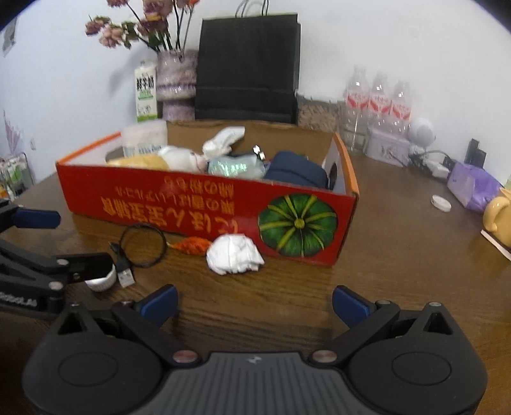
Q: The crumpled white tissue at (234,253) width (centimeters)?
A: 4.2 centimeters
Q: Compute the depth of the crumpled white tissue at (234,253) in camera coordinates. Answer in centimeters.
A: 17.6 centimeters
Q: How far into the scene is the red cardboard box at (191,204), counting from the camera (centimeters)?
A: 18.5 centimeters
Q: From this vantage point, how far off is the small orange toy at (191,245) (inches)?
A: 7.7 inches
